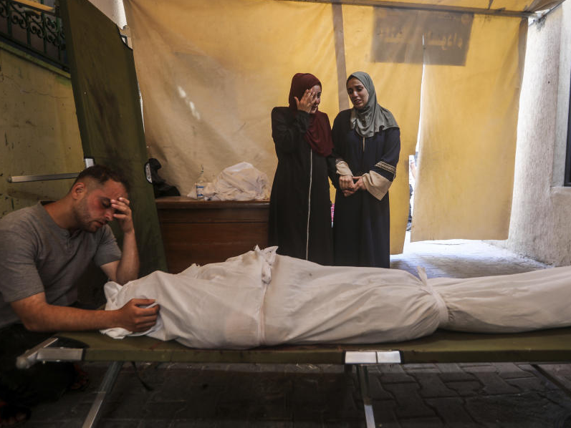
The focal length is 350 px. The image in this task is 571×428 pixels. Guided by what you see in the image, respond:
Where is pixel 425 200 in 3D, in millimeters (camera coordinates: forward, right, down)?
(4303, 1740, -165)

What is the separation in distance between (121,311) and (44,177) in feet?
3.95

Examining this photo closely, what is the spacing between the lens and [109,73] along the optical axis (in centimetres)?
274

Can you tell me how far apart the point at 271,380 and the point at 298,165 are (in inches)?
58.4

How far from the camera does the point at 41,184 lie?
2.50 metres

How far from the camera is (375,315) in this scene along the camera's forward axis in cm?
133

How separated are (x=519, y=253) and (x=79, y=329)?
4938 millimetres

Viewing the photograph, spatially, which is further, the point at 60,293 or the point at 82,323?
the point at 60,293

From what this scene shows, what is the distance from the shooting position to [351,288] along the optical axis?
1440 mm

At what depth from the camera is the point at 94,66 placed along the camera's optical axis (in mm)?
2527

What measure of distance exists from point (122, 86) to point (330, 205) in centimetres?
198

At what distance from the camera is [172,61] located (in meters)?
3.89

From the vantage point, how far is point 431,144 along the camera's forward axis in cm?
421

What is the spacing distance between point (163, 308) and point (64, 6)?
2.00 m

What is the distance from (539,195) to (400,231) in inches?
67.8

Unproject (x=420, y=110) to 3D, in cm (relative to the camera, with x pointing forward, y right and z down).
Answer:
(417, 163, -125)

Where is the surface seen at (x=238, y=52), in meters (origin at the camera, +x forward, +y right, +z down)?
(3.94, -0.51, -1.80)

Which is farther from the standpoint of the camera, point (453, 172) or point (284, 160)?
point (453, 172)

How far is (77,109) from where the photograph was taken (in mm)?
2225

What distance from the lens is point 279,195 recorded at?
8.82ft

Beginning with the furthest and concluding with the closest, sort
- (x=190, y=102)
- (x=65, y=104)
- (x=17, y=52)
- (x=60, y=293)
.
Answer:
(x=190, y=102), (x=65, y=104), (x=17, y=52), (x=60, y=293)

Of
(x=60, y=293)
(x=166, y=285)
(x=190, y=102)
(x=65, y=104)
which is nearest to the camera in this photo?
(x=166, y=285)

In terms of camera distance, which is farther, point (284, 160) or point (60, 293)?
point (284, 160)
